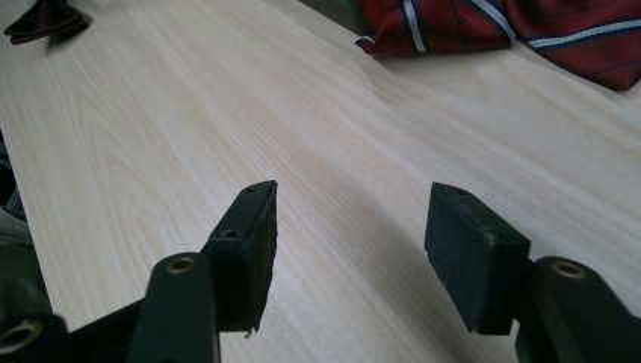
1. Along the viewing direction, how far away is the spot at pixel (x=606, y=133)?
Looks like 5.1 inches.
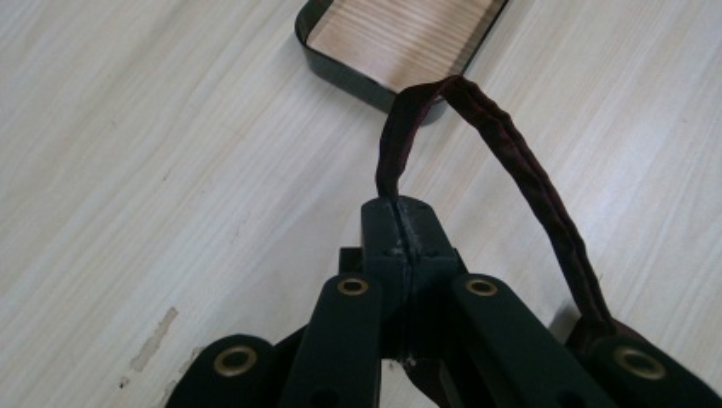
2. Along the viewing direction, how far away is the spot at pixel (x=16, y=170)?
Looks like 9.0 inches.
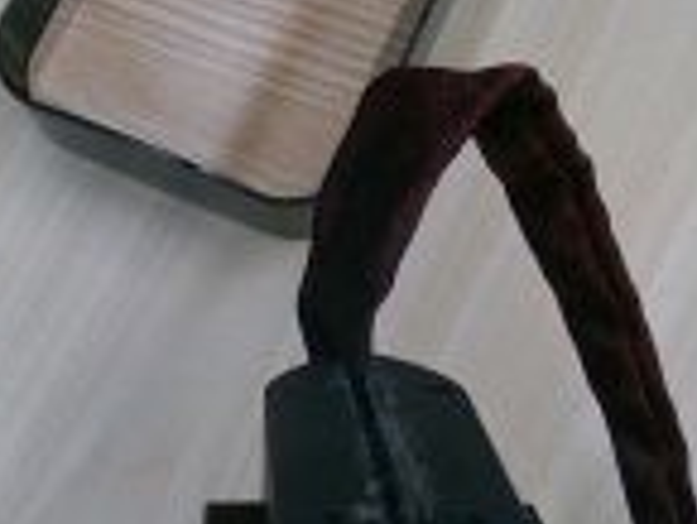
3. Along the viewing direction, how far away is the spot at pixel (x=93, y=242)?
Looks like 10.9 inches.
